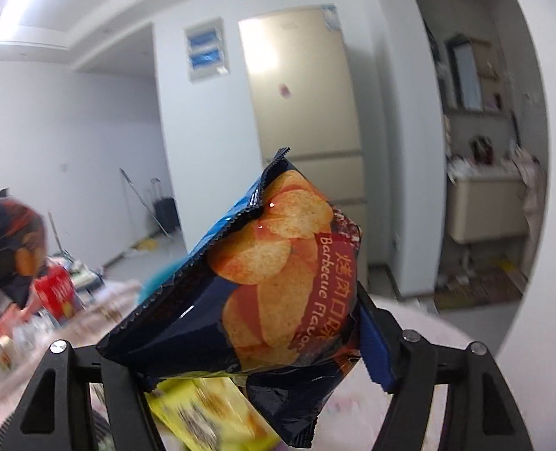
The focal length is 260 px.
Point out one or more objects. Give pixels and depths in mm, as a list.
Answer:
- barbecue chip bag [263, 288]: 79 mm

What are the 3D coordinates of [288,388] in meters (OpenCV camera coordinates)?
(0.006, 0.082, 0.109)

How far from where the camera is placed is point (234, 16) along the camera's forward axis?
4.692 ft

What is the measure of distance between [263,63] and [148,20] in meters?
1.516

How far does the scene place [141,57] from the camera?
227.8 centimetres

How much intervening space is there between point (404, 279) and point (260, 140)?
3.927ft

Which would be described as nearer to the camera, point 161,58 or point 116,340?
point 116,340

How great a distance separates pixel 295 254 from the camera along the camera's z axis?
86 mm

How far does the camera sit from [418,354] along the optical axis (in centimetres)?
6.5

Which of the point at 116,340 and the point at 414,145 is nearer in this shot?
the point at 116,340

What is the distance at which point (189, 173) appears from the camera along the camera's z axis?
1955 millimetres

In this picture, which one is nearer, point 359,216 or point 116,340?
point 116,340

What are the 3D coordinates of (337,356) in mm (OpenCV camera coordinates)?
(25, 55, 94)

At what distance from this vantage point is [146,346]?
2.50 inches

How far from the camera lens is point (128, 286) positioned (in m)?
0.600

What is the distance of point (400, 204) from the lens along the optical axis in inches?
55.95

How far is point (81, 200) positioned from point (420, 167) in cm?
307.0

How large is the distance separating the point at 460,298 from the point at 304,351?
179.3 centimetres
